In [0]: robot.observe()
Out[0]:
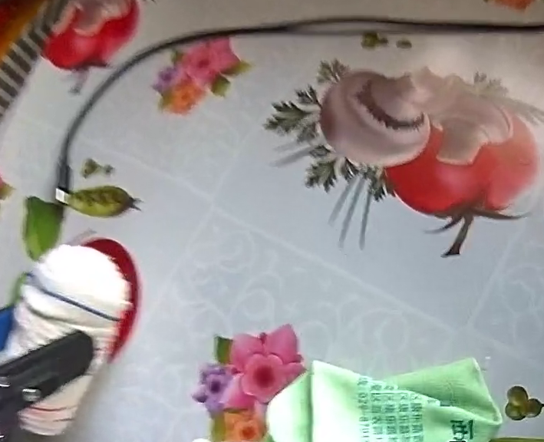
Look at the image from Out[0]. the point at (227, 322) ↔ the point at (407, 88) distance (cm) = 13.2
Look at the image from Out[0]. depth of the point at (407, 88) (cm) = 20.8
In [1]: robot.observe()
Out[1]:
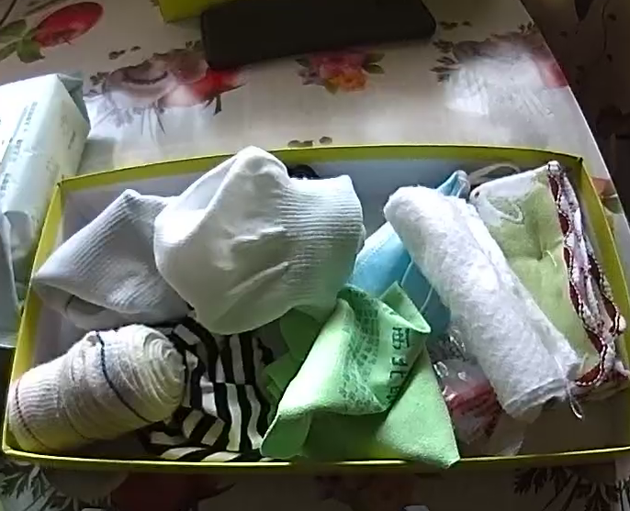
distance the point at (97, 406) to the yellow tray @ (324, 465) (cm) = 9.3
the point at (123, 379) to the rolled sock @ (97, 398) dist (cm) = 1.5
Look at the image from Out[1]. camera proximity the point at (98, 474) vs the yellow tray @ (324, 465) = yellow tray @ (324, 465)
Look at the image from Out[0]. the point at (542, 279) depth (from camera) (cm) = 15.5
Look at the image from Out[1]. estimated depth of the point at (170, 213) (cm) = 23.3
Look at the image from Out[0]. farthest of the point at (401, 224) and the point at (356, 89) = point at (356, 89)
